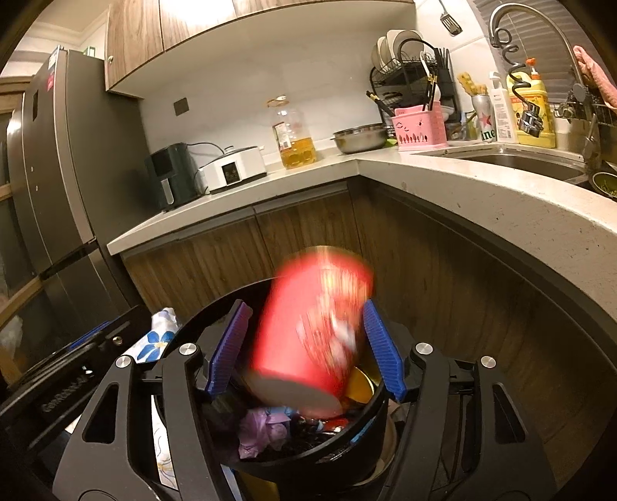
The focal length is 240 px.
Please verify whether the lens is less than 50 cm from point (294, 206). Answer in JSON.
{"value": false}

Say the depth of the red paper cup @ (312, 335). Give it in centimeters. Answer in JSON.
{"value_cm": 9.5}

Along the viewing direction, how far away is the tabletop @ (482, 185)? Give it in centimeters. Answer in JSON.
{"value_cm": 16.7}

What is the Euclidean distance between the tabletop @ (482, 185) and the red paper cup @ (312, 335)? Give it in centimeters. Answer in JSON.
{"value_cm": 20.0}

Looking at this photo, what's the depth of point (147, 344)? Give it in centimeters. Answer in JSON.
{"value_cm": 34.1}

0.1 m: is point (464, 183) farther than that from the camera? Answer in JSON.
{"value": true}

